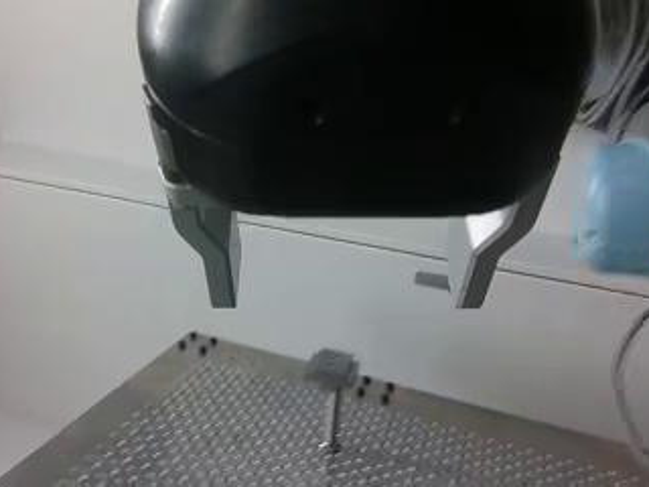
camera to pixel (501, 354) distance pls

Roughly 116.1 centimetres.

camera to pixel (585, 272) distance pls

Roughly 108.9 centimetres.

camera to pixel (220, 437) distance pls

Roughly 61.8 centimetres.

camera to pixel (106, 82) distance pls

Roughly 155.5 centimetres.

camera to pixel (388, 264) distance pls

Roughly 118.0 centimetres.

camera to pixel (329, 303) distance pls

Roughly 124.3 centimetres.

